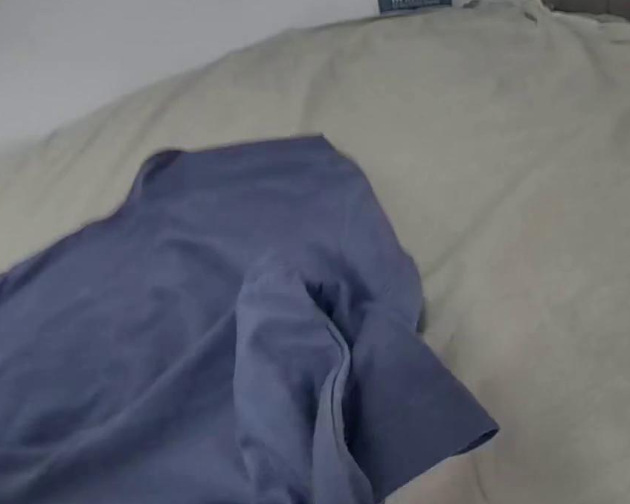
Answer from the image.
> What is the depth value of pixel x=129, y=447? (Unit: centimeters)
19.8 centimeters
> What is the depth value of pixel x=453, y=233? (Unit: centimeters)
26.4 centimeters
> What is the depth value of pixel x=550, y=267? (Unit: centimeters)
22.3 centimeters
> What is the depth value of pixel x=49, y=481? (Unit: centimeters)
18.8 centimeters
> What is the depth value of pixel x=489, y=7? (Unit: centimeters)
77.7 centimeters
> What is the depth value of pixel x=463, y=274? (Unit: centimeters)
23.6 centimeters
